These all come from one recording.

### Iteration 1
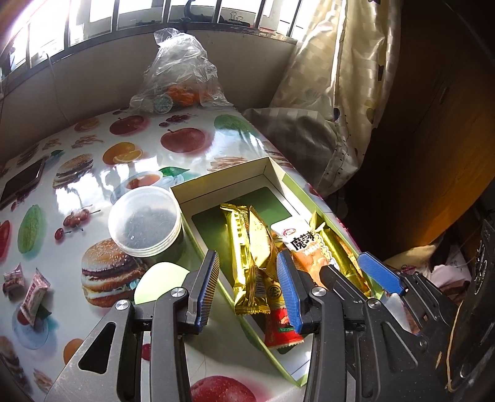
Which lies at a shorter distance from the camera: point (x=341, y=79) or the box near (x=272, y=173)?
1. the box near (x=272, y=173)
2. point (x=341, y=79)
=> 1.
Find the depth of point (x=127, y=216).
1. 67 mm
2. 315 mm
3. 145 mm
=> 3.
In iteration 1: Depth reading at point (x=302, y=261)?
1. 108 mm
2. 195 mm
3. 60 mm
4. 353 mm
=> 2.

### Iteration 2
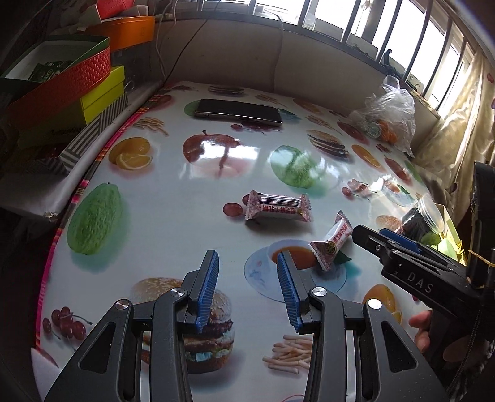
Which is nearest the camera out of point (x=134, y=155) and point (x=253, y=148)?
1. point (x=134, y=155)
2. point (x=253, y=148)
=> 1.

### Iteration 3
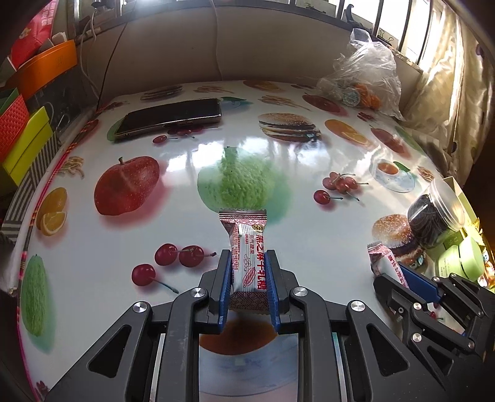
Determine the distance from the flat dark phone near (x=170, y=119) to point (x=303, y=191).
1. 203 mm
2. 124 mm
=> 1.
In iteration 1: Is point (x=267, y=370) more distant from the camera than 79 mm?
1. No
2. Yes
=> 2.

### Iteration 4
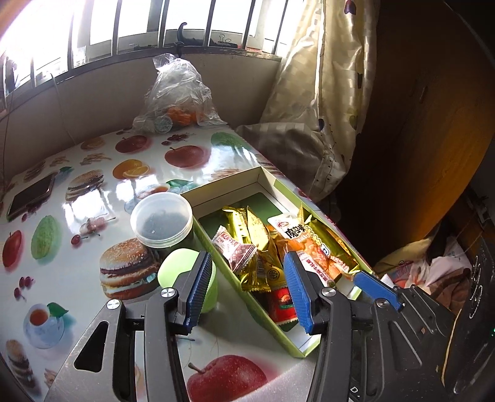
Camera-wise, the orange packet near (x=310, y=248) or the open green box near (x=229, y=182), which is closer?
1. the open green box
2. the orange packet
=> 2.
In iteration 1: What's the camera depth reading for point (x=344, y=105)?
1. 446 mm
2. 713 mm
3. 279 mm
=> 1.

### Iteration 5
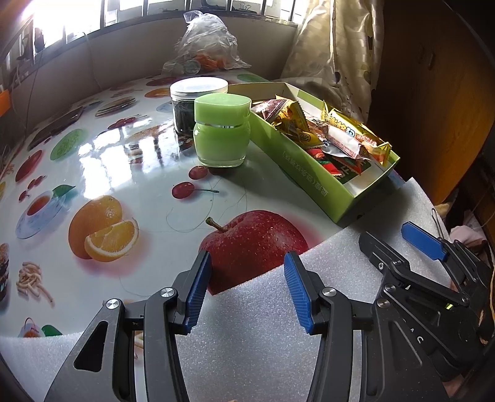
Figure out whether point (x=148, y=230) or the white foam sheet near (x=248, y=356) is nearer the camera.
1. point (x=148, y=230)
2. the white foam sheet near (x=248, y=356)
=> 2.
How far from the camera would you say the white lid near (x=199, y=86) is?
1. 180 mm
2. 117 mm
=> 1.
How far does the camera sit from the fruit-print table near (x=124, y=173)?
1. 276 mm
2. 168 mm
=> 2.
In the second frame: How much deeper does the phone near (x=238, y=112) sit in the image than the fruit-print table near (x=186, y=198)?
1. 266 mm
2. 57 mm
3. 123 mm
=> 3.
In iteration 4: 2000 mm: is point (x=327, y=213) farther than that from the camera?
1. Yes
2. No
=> 2.
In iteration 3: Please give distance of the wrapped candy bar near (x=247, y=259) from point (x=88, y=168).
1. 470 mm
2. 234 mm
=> 2.
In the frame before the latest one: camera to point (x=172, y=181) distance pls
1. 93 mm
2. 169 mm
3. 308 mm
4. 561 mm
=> 3.
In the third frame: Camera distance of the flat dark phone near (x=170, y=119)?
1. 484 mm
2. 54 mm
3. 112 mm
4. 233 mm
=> 4.
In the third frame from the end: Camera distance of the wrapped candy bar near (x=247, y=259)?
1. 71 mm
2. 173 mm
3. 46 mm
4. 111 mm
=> 4.
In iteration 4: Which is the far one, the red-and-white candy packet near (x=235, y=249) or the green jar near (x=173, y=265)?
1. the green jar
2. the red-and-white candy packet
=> 2.
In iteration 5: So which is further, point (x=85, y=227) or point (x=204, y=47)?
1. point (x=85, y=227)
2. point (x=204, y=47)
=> 2.
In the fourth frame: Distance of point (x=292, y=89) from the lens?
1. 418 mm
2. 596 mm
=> 2.
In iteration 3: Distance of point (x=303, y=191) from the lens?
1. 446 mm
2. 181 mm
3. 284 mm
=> 2.
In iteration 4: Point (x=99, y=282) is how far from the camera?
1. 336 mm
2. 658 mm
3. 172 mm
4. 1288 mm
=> 3.
